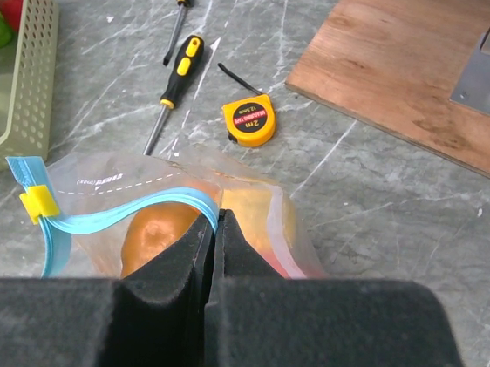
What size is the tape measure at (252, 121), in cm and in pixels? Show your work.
Actual size ≈ 5.4 cm
Opposite edges: (228, 128), (274, 116)
Size in pixels = √((274 − 228)² + (128 − 116)²) = 48 px
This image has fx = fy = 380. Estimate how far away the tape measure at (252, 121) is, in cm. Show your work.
Distance from the camera = focal length × actual size ÷ size in pixels = 380 × 5.4 ÷ 48 = 42.8 cm
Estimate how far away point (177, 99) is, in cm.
48.5
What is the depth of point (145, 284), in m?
0.074
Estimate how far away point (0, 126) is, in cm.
51.8
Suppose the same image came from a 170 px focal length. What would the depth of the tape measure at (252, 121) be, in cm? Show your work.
Distance from the camera = focal length × actual size ÷ size in pixels = 170 × 5.4 ÷ 48 = 19.1 cm
